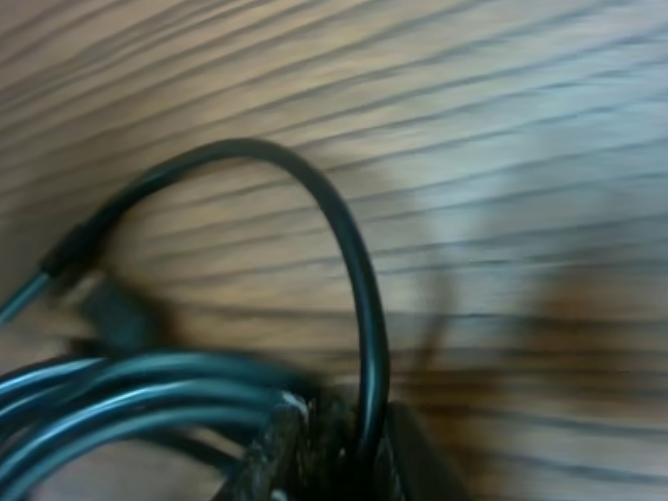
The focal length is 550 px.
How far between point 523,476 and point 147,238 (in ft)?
0.40

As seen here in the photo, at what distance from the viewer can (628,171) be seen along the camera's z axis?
11.5cm

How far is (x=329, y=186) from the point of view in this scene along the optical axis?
134 millimetres

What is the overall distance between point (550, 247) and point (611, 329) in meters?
0.02

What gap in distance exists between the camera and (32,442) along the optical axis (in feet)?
0.48

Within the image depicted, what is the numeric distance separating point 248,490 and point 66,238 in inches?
5.50

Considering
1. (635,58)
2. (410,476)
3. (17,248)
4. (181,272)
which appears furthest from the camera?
(17,248)

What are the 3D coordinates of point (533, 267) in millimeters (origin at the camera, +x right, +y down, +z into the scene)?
(46, 4, 123)

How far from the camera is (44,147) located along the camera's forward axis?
183 mm

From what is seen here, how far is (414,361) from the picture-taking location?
0.13 m

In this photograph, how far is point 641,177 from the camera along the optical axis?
11.4 centimetres

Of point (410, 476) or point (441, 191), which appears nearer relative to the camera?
point (410, 476)

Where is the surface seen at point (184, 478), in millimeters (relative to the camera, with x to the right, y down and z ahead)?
(-43, 65, 161)

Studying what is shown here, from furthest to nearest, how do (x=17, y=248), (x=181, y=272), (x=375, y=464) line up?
1. (x=17, y=248)
2. (x=181, y=272)
3. (x=375, y=464)

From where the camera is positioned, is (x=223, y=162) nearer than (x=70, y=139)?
Yes

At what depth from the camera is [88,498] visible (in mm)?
175

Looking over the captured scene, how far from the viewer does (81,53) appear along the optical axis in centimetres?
17.7

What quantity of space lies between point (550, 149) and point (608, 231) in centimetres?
2.2

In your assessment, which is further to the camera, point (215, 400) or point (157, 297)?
point (157, 297)

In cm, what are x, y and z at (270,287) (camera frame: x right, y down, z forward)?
(-1.7, 1.0, 14.9)

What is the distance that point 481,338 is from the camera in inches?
5.02

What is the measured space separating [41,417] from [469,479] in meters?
0.11

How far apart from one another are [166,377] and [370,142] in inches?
3.08
